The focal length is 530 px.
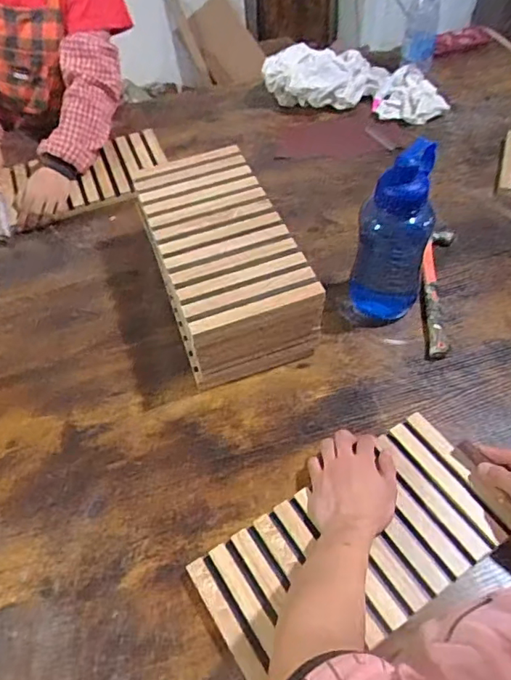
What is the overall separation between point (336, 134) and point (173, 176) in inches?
18.57

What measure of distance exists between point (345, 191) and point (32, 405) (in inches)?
28.25

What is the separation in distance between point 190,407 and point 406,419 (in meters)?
0.309

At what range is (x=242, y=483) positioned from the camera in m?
0.708

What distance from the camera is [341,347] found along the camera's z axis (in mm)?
830

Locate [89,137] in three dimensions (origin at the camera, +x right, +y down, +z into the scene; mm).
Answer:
(-338, -413, 1080)

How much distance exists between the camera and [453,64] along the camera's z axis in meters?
1.264

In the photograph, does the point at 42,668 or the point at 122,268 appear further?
the point at 122,268

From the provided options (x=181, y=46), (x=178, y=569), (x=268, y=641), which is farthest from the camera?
(x=181, y=46)

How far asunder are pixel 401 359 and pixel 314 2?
2.332m

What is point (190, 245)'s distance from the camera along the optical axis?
2.525ft

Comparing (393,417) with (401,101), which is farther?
(401,101)

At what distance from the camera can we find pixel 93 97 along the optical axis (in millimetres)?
1072

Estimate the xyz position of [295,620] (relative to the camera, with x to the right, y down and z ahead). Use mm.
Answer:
(32, 223, 421)

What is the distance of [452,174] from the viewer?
1062 millimetres

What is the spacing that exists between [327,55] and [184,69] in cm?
151.4

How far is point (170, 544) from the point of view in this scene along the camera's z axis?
0.665m

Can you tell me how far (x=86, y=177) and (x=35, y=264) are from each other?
214mm

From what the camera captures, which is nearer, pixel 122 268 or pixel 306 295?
pixel 306 295

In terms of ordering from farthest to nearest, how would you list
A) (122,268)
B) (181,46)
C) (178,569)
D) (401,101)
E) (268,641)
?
(181,46), (401,101), (122,268), (178,569), (268,641)

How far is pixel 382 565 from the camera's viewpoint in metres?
0.619

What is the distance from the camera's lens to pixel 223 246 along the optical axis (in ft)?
2.492

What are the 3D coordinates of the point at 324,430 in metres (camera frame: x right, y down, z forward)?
(0.097, 0.128, 0.747)
